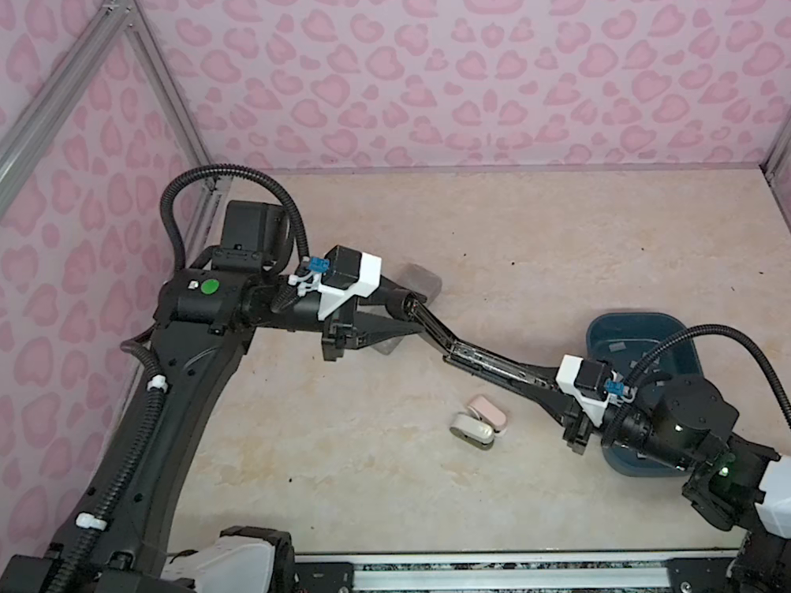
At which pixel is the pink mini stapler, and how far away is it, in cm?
(485, 409), 87.7 cm
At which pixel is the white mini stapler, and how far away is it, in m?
(468, 428), 0.864 m
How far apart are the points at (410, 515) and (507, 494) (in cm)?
13.8
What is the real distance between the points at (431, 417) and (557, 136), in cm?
61.5
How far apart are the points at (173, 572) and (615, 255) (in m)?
0.83
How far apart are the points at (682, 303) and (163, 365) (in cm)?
83.7
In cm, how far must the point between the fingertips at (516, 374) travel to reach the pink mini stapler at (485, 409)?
20.5
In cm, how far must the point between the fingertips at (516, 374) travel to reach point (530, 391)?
2.4
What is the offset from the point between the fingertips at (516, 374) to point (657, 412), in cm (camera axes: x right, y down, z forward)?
13.3, 1.2, -10.0
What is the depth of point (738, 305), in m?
1.03
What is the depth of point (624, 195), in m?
1.20
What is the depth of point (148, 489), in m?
0.42
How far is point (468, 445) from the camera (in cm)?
87.0
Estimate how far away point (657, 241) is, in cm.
112.1
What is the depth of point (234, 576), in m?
0.57
